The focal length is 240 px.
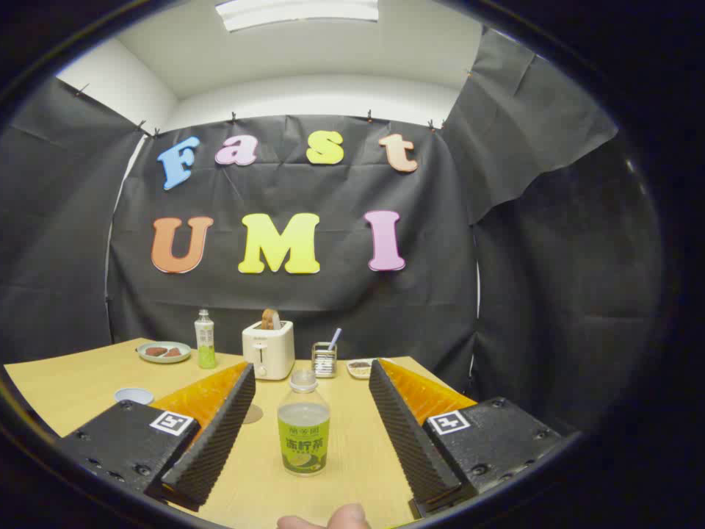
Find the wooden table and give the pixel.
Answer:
(73, 390)

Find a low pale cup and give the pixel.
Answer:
(134, 395)

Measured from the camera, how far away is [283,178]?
3.102ft

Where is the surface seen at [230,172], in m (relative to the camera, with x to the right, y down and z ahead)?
(-0.544, -0.501, 0.914)

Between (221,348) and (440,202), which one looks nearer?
(221,348)

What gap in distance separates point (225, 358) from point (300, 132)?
3.981 ft

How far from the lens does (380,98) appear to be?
44.72 inches

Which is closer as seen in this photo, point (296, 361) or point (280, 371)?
point (280, 371)

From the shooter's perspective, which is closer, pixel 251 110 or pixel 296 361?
pixel 296 361

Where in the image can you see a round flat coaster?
(252, 413)

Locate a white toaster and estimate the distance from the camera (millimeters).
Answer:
(269, 349), 556 millimeters

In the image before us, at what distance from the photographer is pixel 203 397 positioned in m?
0.077

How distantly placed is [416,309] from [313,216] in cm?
59.2

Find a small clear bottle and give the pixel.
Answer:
[303, 433]

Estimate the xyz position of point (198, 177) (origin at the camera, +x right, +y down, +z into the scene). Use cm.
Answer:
(-71.2, -49.1, 87.9)

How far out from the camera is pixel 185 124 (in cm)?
97.0

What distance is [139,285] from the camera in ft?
2.375

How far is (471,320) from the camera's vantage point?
88.7cm

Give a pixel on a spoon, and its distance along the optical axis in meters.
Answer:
[335,337], 0.683 meters

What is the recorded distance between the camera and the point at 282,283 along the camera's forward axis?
0.865m

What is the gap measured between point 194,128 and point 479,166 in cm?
152.1

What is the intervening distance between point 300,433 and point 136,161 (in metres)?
1.621

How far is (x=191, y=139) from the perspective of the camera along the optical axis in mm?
900
